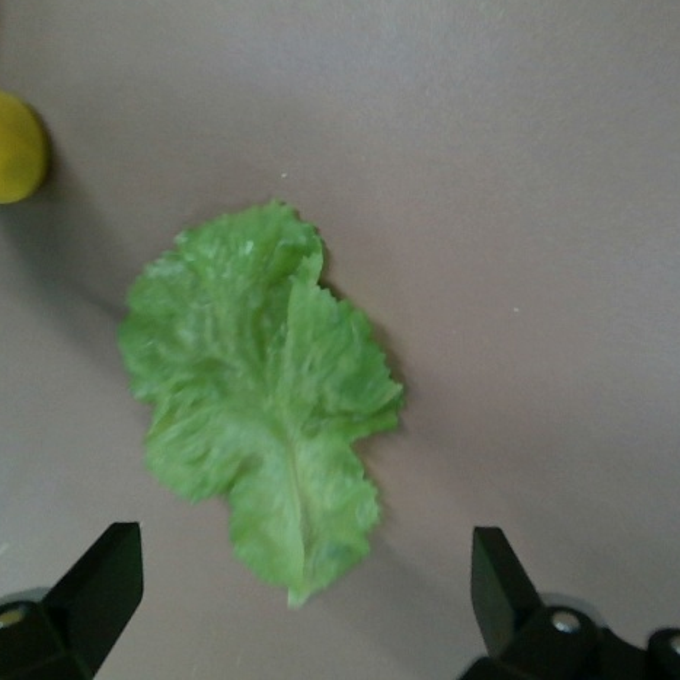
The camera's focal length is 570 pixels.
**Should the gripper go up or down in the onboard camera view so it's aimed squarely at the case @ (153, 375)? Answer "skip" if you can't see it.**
skip

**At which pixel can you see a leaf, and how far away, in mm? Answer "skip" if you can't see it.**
(258, 389), 224 millimeters

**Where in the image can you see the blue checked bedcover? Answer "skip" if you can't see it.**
skip

